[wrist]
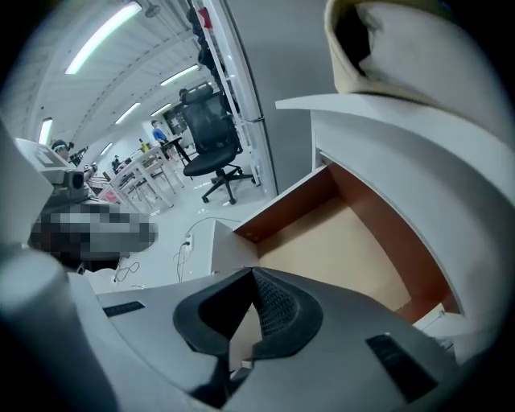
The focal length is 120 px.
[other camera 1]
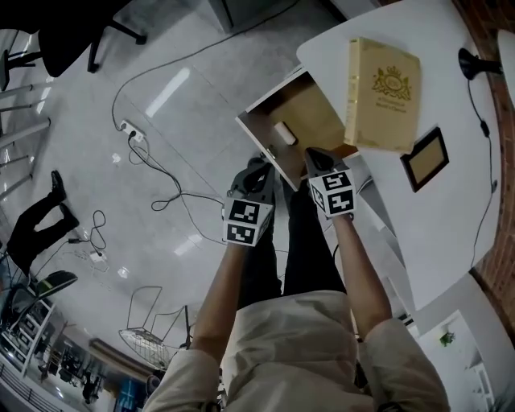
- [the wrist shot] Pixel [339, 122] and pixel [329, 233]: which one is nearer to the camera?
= pixel [339, 122]
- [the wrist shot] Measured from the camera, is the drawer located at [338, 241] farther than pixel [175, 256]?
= No
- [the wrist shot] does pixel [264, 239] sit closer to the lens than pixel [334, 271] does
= No
